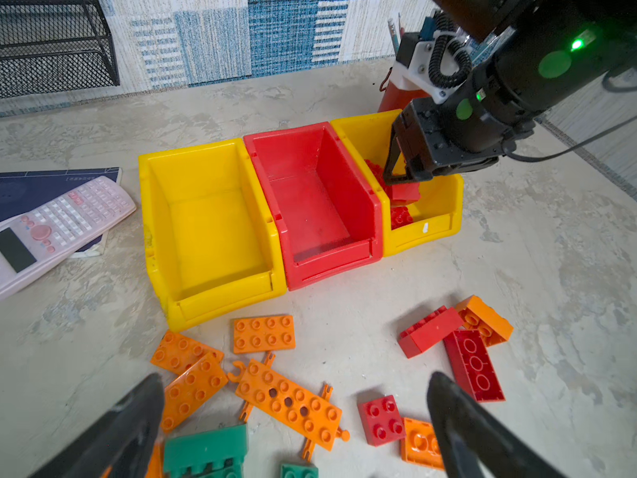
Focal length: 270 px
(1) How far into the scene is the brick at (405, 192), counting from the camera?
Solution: It's roughly 36.2 cm from the lens.
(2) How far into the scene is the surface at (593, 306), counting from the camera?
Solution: It's roughly 38.4 cm from the lens.
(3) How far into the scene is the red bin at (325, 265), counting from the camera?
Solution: It's roughly 29.9 cm from the lens.
